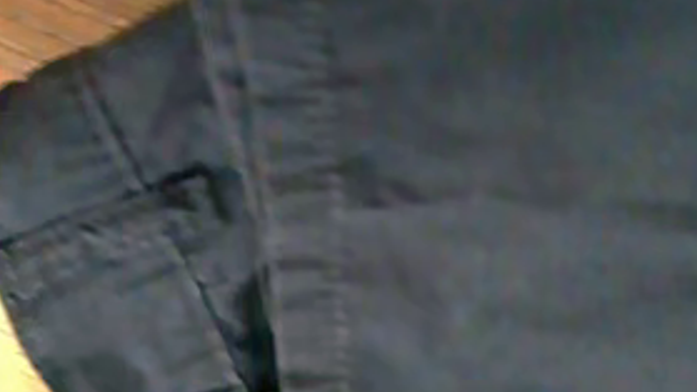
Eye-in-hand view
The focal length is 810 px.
How far from the camera would you say the spot at (510, 213) is? Reply in plain English. Maybe 184 mm.
what is distance of the spot at (6, 383) to the camera
Reply in plain English. The spot at (6, 383) sits about 221 mm away.
Tell me which of the spot at (390, 355) and the spot at (148, 51) is more distant from the lens. Reply in plain English. Farther: the spot at (390, 355)
